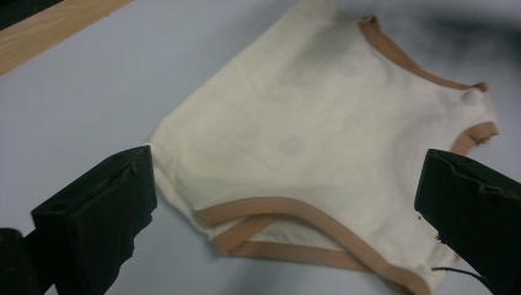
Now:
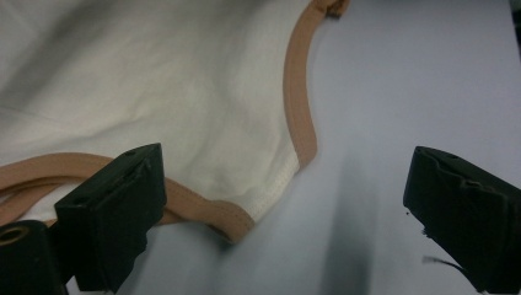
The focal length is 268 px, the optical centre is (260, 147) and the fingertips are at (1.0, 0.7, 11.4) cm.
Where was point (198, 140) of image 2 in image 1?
[381, 216]
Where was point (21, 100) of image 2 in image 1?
[251, 146]
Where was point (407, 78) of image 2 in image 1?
out of view
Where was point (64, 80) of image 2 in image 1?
[279, 138]
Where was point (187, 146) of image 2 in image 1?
[372, 218]
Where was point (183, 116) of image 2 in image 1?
[369, 193]
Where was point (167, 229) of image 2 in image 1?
[353, 274]
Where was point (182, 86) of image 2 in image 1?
[367, 169]
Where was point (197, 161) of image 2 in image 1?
[383, 232]
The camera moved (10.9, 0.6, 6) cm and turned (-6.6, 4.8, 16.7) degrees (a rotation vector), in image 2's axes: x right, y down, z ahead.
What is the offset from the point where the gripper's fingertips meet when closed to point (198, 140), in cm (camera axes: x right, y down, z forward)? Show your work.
Match in image 1: (381, 216)
Lens distortion: small
With the camera's turn undone = (381, 216) rotated by (6.6, -4.8, -16.7) degrees = (363, 150)
Shift in x = 363 - 198 = 165 px
Pixels from centre = 363 - 260 = 103 px
Depth = (focal length * move right - pixels from centre * move ahead) / shift = (268 * 10.9 - 103 * 6) / 165 = (2921.2 - 618) / 165 = 2303.2 / 165 = 14.0 cm
Right of the camera = (x - centre x) * depth / focal length = (198 - 260) * 14.0 / 268 = -3.2 cm
Down from the camera = (y - centre y) * depth / focal length = (140 - 147) * 14.0 / 268 = -0.4 cm
Offset = (right, down, depth) - fingertips = (-3.2, -0.4, 14.0) - (1.0, 0.7, 11.4) = (-4.2, -1.1, 2.6) cm
Between the fingers? no
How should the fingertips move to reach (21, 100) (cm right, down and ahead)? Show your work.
Match in image 1: (251, 146)
Lens distortion: small
With the camera's turn undone = (251, 146) rotated by (6.6, -4.8, -16.7) degrees = (224, 121)
Shift in x = 224 - 21 = 203 px
Pixels from centre = 224 - 260 = -36 px
Depth = (focal length * move right - pixels from centre * move ahead) / shift = (268 * 10.9 - (-36) * 6) / 203 = (2921.2 - (-216)) / 203 = 3137.2 / 203 = 15.5 cm
Right of the camera: about -14.0 cm
Down from the camera: about -2.8 cm
Offset = (right, down, depth) - fingertips = (-14.0, -2.8, 15.5) - (1.0, 0.7, 11.4) = (-15.0, -3.5, 4.1) cm
Between the fingers? no
